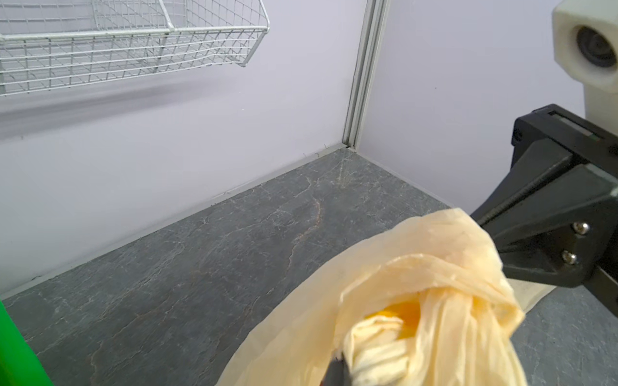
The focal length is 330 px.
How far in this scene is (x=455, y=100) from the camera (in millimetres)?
678

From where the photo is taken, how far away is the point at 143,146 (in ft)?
1.646

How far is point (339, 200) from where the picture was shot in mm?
656

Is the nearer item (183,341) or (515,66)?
(183,341)

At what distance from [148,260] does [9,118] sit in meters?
0.216

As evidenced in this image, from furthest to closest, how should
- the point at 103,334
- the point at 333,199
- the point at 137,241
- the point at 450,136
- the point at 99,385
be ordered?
the point at 450,136 → the point at 333,199 → the point at 137,241 → the point at 103,334 → the point at 99,385

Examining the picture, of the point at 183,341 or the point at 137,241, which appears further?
the point at 137,241

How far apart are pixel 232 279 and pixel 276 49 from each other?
38.1 cm

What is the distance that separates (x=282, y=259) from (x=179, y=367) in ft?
0.629

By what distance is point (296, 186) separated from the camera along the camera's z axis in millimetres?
675

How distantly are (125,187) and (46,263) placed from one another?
0.426 ft

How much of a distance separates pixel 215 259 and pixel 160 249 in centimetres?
8.1

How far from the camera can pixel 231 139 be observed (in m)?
0.612

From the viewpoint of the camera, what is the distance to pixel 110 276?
1.526ft

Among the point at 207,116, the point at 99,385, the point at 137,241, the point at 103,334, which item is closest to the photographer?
the point at 99,385

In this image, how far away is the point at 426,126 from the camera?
741 millimetres

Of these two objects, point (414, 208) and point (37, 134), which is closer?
point (37, 134)

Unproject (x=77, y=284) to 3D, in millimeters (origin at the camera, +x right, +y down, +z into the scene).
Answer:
(-292, 109, 452)

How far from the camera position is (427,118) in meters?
0.734

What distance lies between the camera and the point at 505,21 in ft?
1.878

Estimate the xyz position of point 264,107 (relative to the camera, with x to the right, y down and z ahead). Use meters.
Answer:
(-0.080, -0.153, 0.639)

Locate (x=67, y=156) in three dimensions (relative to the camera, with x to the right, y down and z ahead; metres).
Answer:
(-0.295, -0.042, 0.441)

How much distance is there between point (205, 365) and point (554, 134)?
1.292ft
